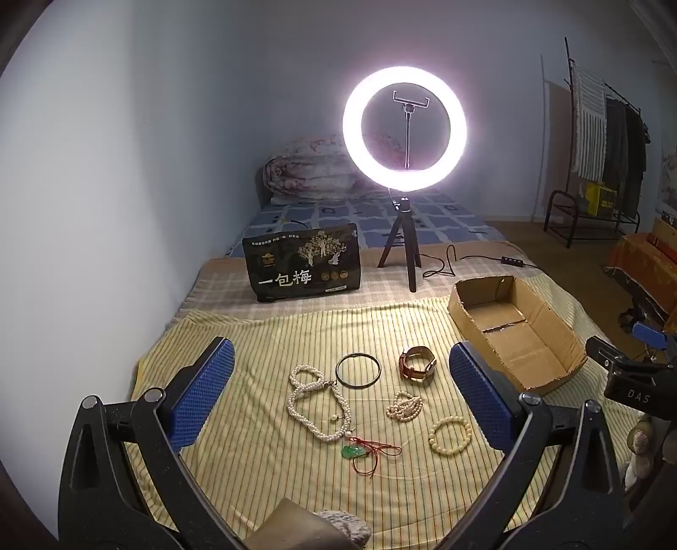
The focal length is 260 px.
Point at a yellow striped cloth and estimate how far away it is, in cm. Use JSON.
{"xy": [252, 455], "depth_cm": 25.7}
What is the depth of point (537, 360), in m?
0.333
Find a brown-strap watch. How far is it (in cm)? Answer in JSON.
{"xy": [424, 352], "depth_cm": 39.4}
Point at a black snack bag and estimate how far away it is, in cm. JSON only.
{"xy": [309, 262], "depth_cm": 54.2}
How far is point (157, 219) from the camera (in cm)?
46.5
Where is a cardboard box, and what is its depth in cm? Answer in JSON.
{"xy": [513, 329], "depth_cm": 41.0}
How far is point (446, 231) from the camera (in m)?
0.894
